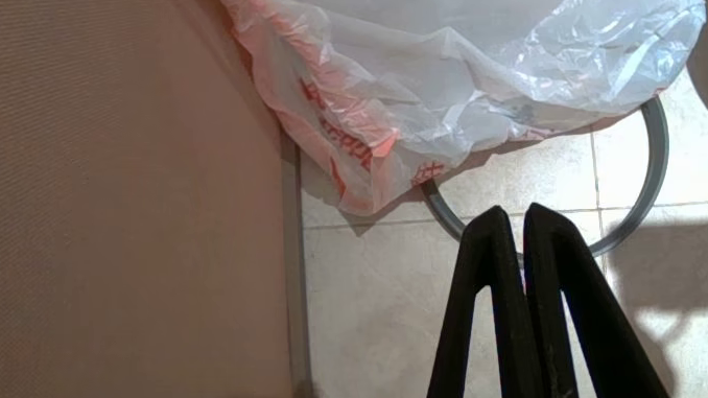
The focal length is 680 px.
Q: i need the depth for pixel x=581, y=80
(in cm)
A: 59.7 centimetres
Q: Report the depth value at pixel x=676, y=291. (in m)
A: 0.638 metres
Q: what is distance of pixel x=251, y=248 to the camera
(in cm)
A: 54.5 centimetres
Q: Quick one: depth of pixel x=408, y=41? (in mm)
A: 517 millimetres
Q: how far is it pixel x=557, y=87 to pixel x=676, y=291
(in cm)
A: 24.1 centimetres
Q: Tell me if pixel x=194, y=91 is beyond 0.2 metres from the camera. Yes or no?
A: Yes
